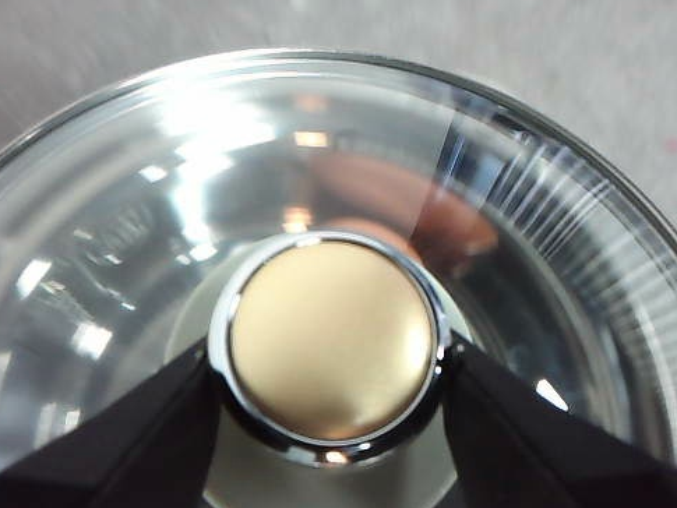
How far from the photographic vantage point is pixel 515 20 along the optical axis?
1.454 feet

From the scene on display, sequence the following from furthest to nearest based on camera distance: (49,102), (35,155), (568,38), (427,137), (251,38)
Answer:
1. (568,38)
2. (251,38)
3. (49,102)
4. (427,137)
5. (35,155)

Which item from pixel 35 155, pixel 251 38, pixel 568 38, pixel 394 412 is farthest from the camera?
pixel 568 38

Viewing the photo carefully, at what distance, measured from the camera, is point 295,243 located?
0.380ft

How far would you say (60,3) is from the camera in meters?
0.41

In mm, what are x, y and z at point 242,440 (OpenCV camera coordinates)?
(-17, 33, 116)

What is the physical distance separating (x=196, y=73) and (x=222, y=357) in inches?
5.41

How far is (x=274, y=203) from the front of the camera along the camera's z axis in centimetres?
23.9

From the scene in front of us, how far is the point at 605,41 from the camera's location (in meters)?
0.44

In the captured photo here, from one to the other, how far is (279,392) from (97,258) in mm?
145

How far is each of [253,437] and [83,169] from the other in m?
0.14

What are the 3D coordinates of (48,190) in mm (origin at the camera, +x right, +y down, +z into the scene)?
(-96, -21, 208)

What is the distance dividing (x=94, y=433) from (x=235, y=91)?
154 millimetres

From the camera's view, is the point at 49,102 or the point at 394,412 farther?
the point at 49,102

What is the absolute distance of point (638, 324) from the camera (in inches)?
7.97

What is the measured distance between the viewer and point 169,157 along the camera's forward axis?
225mm

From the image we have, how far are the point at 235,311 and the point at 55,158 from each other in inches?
5.08

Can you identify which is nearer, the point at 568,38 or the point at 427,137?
the point at 427,137

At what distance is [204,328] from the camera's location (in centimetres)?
13.7

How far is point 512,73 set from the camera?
1.398ft

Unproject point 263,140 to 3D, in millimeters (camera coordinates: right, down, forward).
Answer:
(-28, -42, 230)

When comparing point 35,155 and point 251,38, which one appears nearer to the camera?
point 35,155

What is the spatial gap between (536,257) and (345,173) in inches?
2.92
